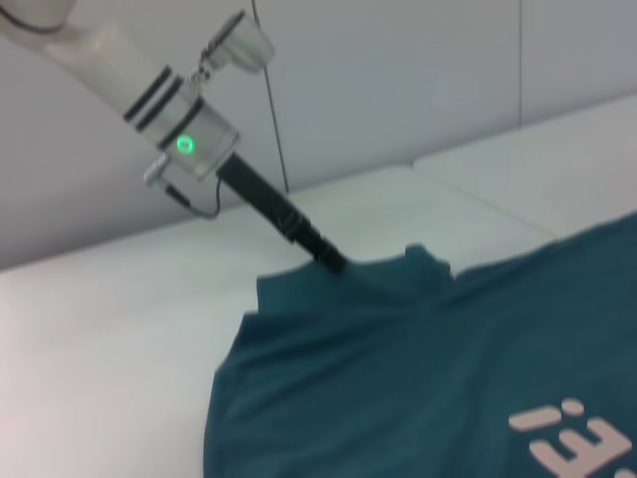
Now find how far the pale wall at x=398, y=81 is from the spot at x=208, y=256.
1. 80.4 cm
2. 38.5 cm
2

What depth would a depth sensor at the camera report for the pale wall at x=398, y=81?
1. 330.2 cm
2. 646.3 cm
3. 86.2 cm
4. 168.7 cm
3

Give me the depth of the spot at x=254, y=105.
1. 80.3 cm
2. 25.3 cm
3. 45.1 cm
1

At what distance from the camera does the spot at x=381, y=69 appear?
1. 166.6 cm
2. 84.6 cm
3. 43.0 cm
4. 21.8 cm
2

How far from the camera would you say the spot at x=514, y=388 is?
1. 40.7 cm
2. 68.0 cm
1

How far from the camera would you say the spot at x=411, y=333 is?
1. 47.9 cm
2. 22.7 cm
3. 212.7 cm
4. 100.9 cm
1

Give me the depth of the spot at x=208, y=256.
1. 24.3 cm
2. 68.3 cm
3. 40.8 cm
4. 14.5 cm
2

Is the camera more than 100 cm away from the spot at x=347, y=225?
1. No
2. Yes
1

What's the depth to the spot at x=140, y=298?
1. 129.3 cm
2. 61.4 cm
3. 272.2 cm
2

